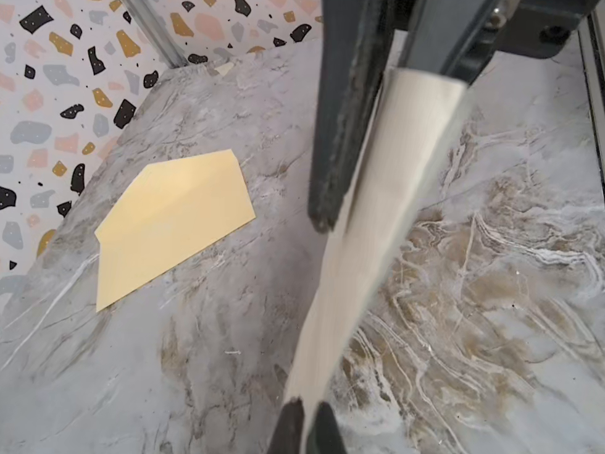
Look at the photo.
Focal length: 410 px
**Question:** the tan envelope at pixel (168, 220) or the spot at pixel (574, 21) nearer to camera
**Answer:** The spot at pixel (574, 21)

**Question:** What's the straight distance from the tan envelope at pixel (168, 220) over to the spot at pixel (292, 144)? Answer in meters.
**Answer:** Roughly 0.187m

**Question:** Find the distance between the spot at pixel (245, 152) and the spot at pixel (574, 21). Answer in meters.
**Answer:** Roughly 0.484m

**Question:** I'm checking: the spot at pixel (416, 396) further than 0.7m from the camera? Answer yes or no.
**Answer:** No

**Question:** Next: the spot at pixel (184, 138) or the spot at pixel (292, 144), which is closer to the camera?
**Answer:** The spot at pixel (292, 144)

